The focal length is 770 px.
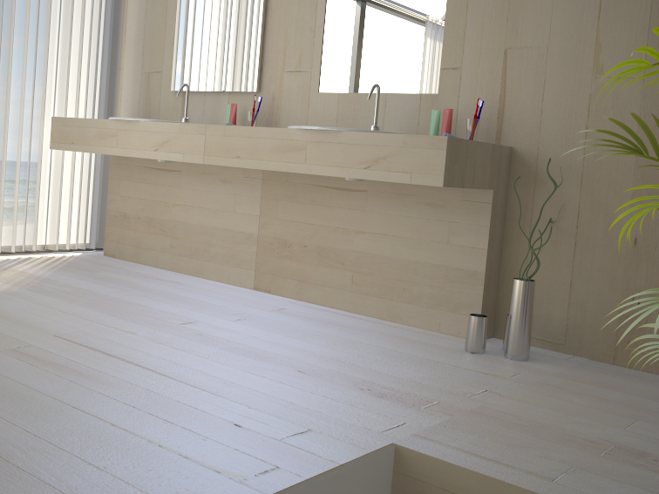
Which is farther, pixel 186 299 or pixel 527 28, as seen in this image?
pixel 186 299

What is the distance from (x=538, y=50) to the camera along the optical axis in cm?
300

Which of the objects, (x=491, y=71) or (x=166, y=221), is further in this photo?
(x=166, y=221)

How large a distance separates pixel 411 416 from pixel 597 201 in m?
1.29

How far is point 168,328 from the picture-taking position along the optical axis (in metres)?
2.81

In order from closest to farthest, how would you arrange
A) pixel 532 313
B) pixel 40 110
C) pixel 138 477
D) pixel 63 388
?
pixel 138 477 < pixel 63 388 < pixel 532 313 < pixel 40 110

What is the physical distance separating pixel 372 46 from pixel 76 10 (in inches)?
71.9

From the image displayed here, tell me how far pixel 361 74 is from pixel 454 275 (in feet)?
3.46

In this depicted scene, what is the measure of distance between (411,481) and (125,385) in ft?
2.66

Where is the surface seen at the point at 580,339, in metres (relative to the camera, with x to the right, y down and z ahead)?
(0.94, 0.35, 2.95)

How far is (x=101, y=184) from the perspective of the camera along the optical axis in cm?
453

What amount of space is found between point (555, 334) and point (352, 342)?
0.80m

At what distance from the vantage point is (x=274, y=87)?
12.6 ft

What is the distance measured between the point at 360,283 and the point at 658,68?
1456 millimetres

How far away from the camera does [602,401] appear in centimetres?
238

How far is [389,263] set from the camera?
3.30 metres

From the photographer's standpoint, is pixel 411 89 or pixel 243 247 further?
pixel 243 247

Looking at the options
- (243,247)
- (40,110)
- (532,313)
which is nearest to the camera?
(532,313)

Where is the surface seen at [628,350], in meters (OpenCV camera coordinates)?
(1.08, 0.37, 2.84)

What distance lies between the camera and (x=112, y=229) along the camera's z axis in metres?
4.44

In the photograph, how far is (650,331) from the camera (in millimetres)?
2795

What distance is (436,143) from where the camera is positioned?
2.69m

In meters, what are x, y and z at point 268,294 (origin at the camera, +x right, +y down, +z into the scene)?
(-0.29, 0.23, 3.69)
